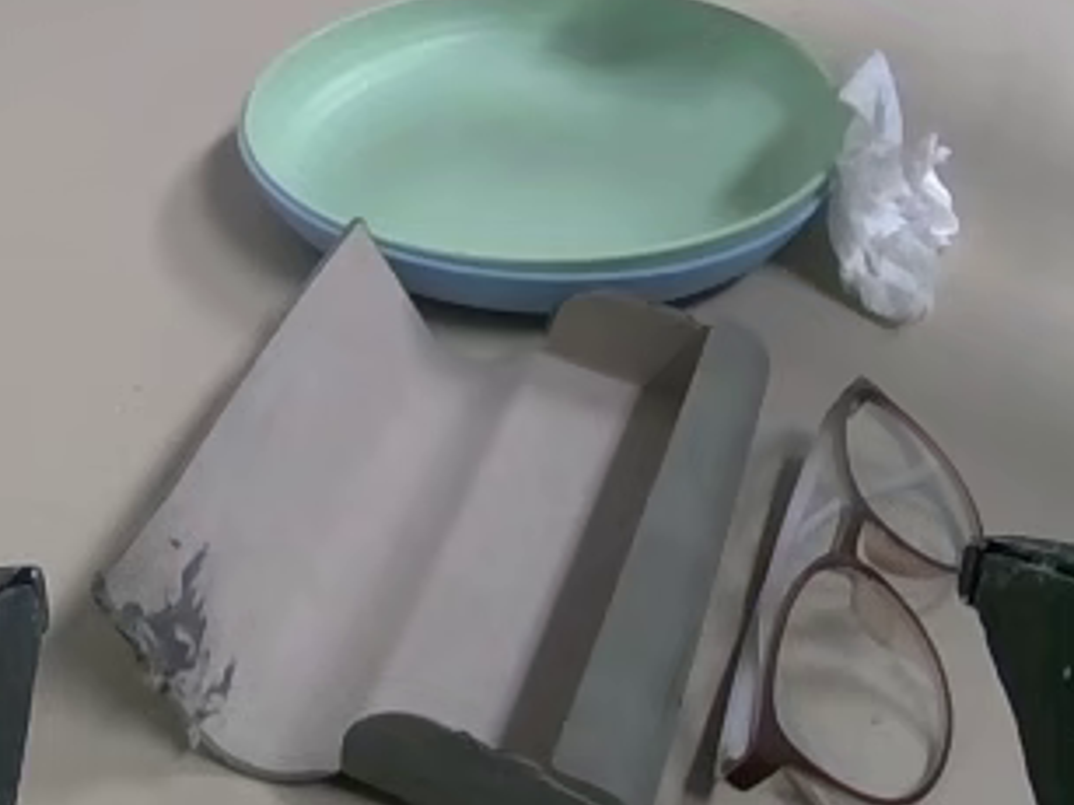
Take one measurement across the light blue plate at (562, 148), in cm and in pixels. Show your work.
Actual size ~ 18.0 cm
Opposite edges: (239, 148), (834, 148)
Size in pixels = 834 - 239 = 595 px
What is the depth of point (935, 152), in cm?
42.1
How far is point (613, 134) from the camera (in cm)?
46.3
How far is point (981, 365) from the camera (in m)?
0.376
